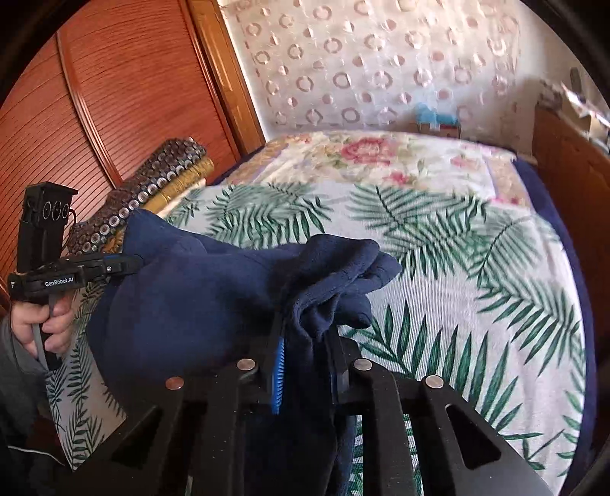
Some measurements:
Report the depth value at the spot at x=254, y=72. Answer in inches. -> The depth of the spot at x=254, y=72 is 60 in.
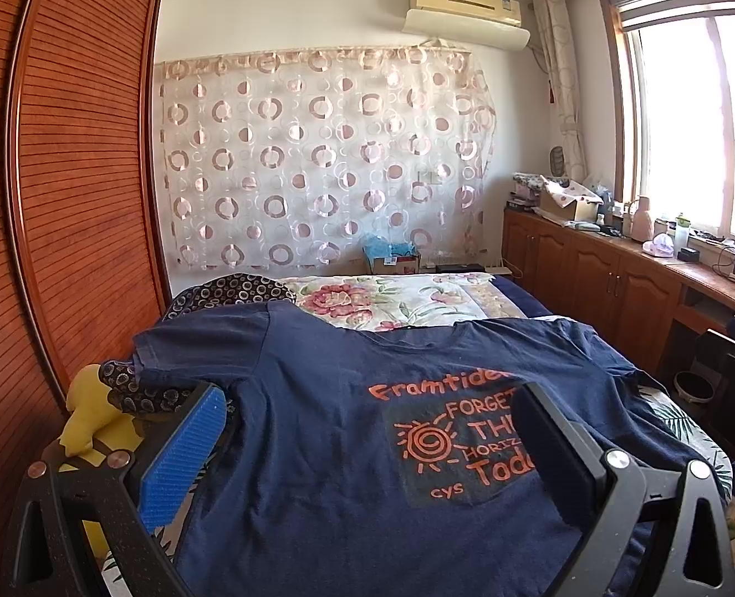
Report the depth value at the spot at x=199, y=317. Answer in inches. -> The depth of the spot at x=199, y=317 is 16 in.
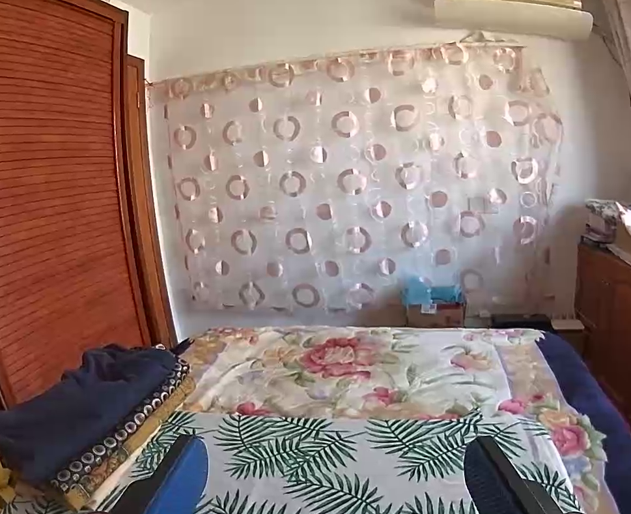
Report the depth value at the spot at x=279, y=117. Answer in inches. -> The depth of the spot at x=279, y=117 is 80 in.
